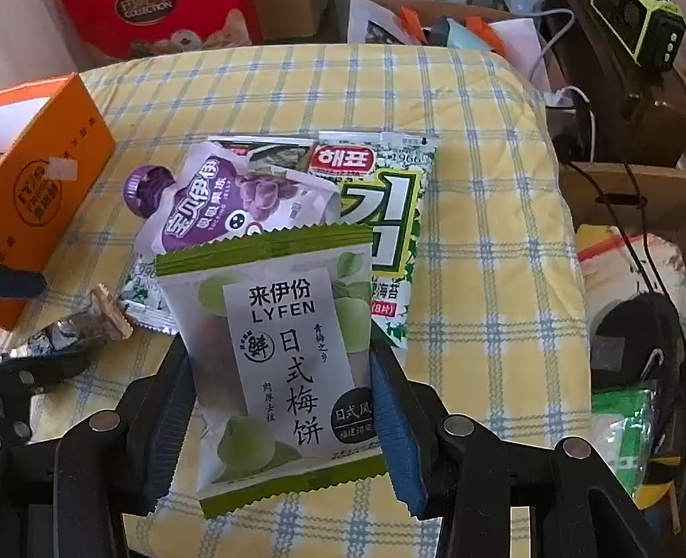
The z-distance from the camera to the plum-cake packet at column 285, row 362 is 0.109 m.
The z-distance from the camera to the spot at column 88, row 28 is 0.527 m.
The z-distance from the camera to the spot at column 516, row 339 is 0.190 m.
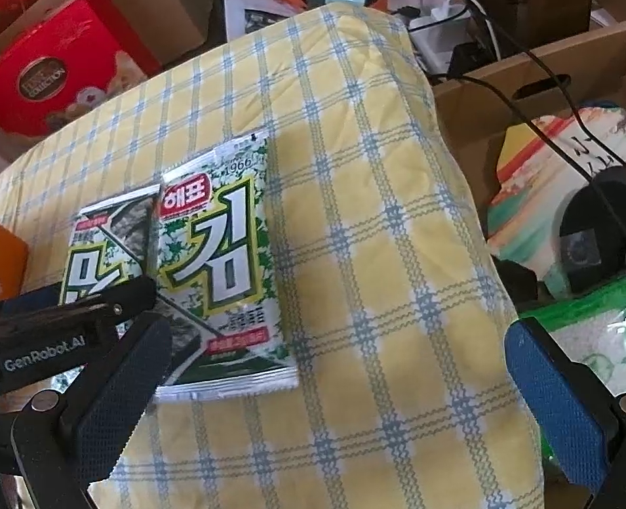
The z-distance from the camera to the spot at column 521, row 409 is 0.135 m.
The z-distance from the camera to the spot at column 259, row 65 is 0.276 m.
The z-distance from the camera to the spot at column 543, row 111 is 0.343 m.
